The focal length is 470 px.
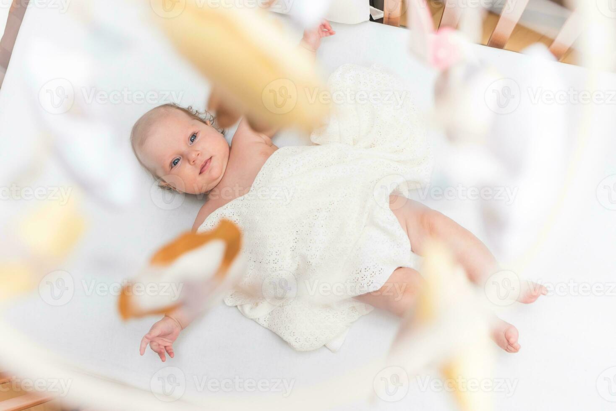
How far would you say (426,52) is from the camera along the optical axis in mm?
1030

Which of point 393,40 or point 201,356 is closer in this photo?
point 201,356

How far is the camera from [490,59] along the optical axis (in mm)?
1021

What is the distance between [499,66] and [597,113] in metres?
0.22

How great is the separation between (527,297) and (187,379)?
2.05ft

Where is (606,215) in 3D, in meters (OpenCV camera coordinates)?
(0.57, 0.02, 0.89)

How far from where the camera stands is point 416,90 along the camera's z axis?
1.01 meters

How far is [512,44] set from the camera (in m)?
1.32

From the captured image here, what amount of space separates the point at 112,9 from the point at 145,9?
0.25ft

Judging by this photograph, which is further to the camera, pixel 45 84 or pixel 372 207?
pixel 45 84

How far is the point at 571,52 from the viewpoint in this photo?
1095mm

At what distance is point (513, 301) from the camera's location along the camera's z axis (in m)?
0.83

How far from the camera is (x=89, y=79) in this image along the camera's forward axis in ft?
3.42

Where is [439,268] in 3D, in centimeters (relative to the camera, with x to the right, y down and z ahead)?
(24, 11, 84)

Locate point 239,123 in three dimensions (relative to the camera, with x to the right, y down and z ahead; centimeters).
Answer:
(-15, -18, 101)

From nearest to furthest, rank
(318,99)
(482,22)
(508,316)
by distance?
(508,316) → (318,99) → (482,22)

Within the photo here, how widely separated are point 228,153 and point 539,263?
0.64 meters

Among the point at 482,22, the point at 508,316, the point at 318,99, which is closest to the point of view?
the point at 508,316

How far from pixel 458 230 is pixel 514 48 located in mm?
719

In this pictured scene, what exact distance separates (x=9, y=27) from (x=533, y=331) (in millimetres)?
1279

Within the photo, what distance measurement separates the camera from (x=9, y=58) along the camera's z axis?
1057 mm

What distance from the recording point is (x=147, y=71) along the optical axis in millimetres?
1048

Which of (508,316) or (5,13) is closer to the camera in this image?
(508,316)
